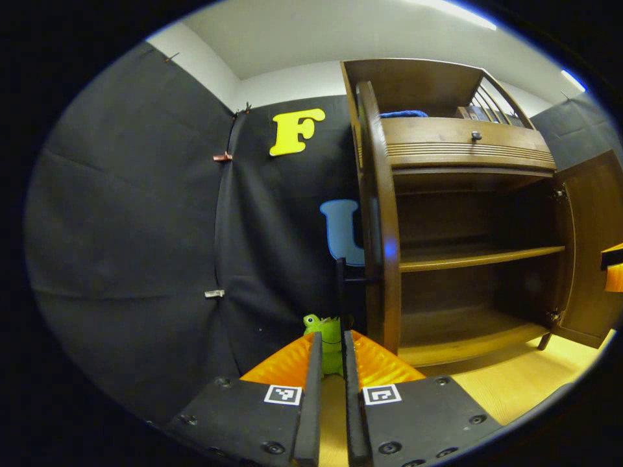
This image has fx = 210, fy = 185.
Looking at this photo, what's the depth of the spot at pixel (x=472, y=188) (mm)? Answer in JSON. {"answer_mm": 500}
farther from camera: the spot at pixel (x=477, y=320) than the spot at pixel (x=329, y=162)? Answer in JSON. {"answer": false}
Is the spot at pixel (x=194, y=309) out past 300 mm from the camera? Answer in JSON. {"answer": true}
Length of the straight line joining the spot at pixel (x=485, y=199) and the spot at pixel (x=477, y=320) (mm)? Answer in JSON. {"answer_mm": 536}
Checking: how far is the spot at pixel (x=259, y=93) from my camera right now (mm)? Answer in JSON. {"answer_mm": 1082}
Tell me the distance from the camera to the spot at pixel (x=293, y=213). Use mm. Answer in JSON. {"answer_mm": 916}
